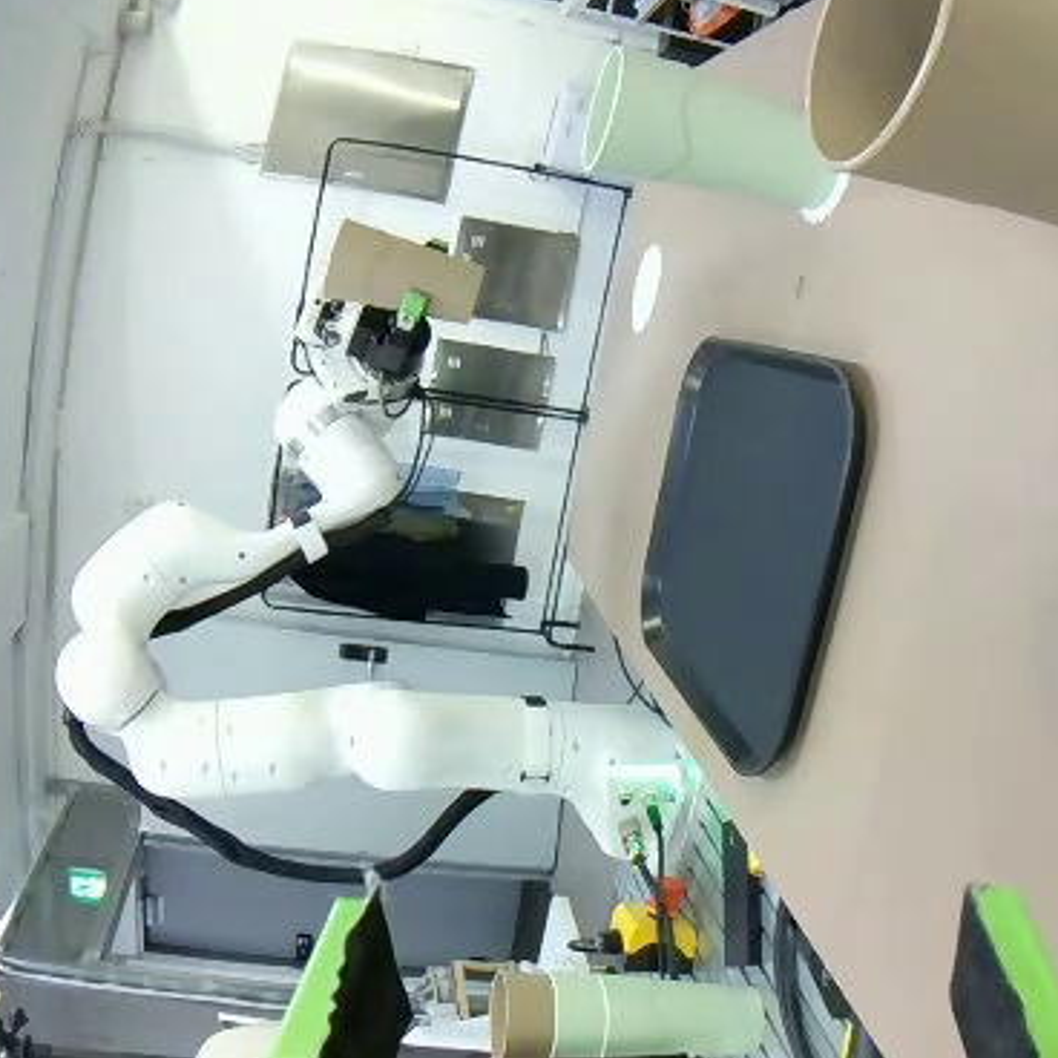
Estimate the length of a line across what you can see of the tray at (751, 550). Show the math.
True span: about 26.6 cm
Edges: (712, 736), (788, 353)
Span in pixels = sqrt((788 - 712)^2 + (736 - 353)^2) = 390 px
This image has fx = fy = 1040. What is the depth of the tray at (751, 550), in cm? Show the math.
Distance = focal length * true span / span in pixels = 1040 * 26.6 / 390 = 70.9 cm
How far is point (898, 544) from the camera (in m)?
0.526
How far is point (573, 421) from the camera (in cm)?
441.8
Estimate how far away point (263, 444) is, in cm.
416.9
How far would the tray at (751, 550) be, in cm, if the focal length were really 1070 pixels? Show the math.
Distance = focal length * true span / span in pixels = 1070 * 26.6 / 390 = 73.0 cm
